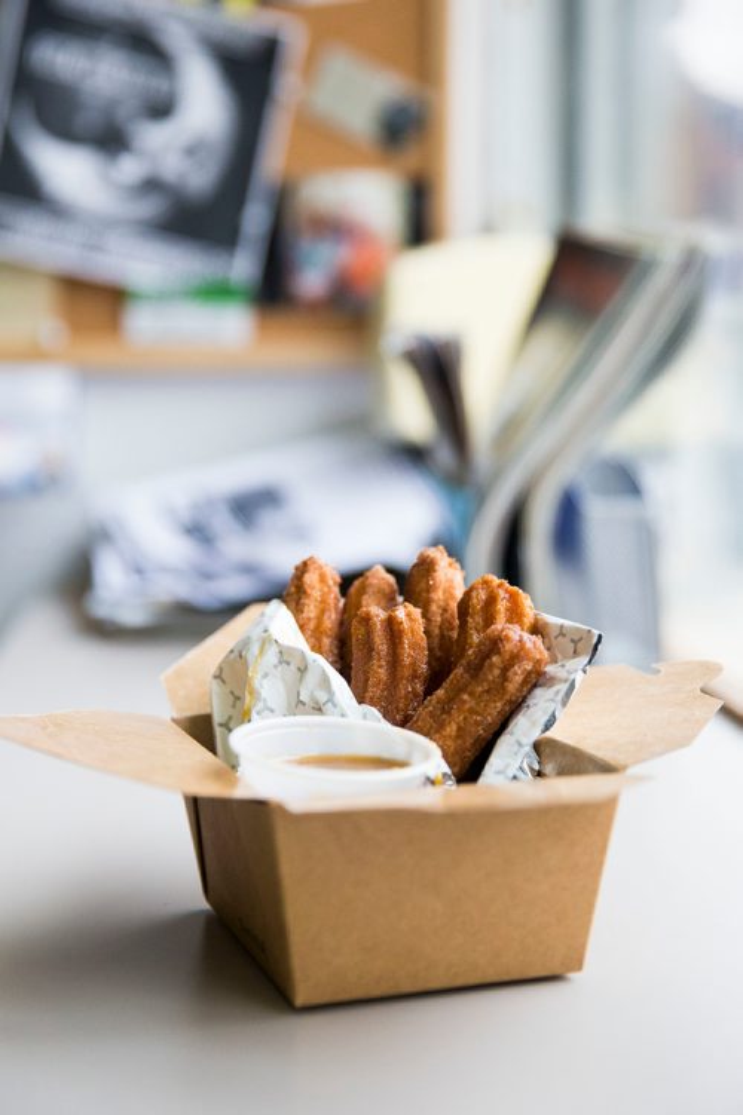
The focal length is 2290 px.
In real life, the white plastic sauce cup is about 6.3 centimetres long.
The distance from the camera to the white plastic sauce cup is 69.4 centimetres.
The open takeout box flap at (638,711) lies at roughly 73.0 centimetres from the camera.
